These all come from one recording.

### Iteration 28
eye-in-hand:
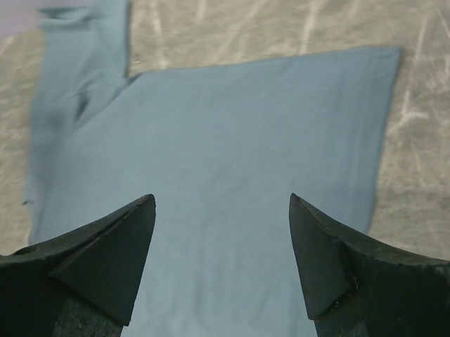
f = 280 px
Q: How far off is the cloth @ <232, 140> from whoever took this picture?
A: Close to 35.0 cm.
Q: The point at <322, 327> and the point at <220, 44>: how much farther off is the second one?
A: 26.0 cm more distance.

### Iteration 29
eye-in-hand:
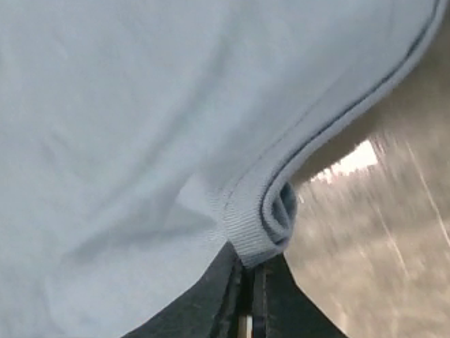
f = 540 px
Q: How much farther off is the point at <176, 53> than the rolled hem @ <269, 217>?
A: I'd say 10.2 cm.

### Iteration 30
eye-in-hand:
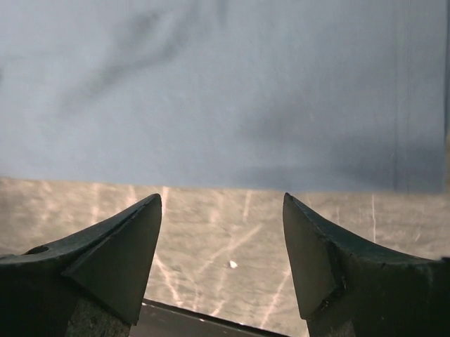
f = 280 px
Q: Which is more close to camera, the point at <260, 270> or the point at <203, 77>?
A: It looks like the point at <203, 77> is nearer.
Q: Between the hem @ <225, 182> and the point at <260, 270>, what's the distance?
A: Looks like 8.4 cm.
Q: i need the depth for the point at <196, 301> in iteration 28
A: 37.8 cm, roughly.
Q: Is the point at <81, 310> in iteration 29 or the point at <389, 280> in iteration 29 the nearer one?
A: It's the point at <389, 280> in iteration 29.
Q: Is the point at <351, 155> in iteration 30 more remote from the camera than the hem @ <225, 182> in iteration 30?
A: no
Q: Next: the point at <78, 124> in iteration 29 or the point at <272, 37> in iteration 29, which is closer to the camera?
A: The point at <272, 37> in iteration 29 sits closer.
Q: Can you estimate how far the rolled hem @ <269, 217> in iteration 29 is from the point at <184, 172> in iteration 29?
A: Roughly 12.6 cm in a straight line.
